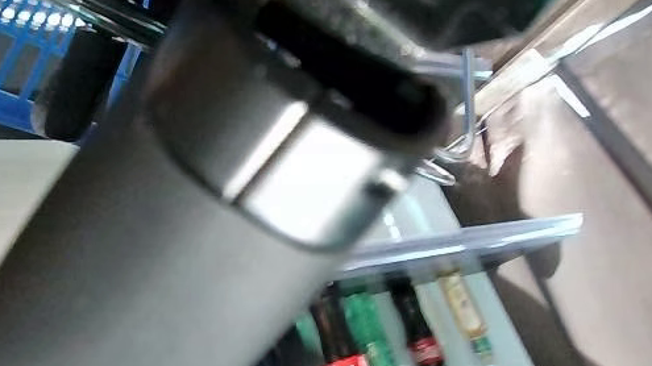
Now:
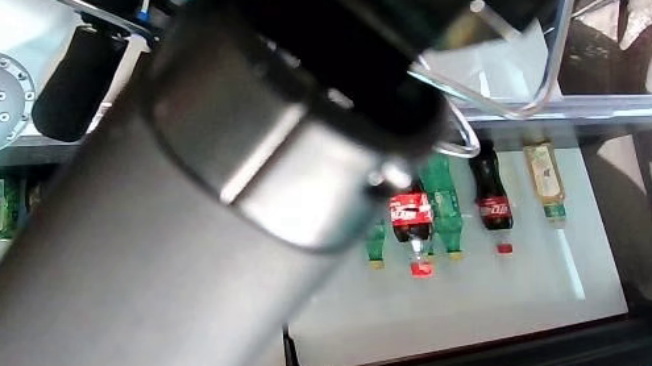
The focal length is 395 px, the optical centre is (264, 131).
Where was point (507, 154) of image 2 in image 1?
[425, 287]
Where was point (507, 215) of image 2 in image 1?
[440, 358]
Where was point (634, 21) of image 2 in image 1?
[495, 152]
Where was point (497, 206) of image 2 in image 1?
[428, 348]
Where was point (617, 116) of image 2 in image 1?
[508, 243]
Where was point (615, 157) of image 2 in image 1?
[515, 276]
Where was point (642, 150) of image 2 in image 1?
[535, 268]
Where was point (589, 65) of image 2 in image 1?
[470, 190]
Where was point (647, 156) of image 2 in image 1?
[540, 272]
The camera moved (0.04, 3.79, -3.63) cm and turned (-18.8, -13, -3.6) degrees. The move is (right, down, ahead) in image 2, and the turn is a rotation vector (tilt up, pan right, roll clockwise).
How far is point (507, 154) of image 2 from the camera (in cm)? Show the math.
Same point in image 1: (425, 287)
Lens distortion: small
Corrected for the turn = (425, 287) rotated by (18.8, 13, 3.6) degrees = (517, 172)
Disparity in y = 172 − 154 = 18 px
Pixels from centre = 172 − 131 = 41 px
Depth = (focal length × move down − pixels from centre × move ahead) / disparity = (395 × 3.79 − 41 × (-3.63)) / 18 = (1497.05 − (-148.83)) / 18 = 1645.88 / 18 = 91.4 cm
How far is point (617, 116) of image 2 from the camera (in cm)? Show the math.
Same point in image 1: (508, 243)
Lens distortion: small
Corrected for the turn = (508, 243) rotated by (18.8, 13, 3.6) degrees = (633, 138)
Disparity in y = 138 − 116 = 22 px
Pixels from centre = 138 − 131 = 7 px
Depth = (focal length × move down − pixels from centre × move ahead) / disparity = (395 × 3.79 − 7 × (-3.63)) / 22 = (1497.05 − (-25.41)) / 22 = 1522.46 / 22 = 69.2 cm
